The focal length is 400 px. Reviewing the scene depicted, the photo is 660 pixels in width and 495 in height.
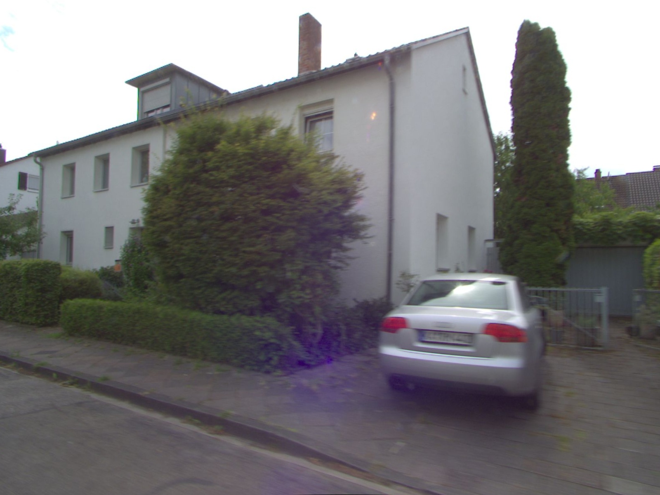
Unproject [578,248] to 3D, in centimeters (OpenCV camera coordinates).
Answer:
(826, 2, 1324)

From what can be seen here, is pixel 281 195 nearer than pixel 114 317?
Yes

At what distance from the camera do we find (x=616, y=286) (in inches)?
499

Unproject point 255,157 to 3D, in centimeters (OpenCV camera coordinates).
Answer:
(-119, -138, 654)

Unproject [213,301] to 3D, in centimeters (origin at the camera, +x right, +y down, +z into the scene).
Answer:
(-189, 85, 658)

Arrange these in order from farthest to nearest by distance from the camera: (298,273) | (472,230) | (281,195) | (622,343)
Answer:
(472,230), (622,343), (281,195), (298,273)

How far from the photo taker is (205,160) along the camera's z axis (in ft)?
23.0

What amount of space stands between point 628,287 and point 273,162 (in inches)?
480

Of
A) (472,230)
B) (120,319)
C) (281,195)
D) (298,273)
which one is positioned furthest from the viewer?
(472,230)

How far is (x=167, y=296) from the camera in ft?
28.8

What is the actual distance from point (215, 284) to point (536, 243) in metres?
8.78

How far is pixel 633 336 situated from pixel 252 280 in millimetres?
8481

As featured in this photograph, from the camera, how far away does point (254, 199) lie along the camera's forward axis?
625 centimetres

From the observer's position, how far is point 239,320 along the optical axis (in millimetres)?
5949

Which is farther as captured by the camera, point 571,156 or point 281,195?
point 571,156

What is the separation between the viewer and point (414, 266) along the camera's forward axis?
901 centimetres

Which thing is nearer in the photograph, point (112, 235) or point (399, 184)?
point (399, 184)

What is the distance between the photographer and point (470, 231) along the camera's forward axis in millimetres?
14017

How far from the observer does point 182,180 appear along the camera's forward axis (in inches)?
267

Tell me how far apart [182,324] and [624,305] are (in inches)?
517

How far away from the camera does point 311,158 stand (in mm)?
6666

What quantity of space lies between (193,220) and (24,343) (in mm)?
4310

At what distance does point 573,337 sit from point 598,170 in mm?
38202
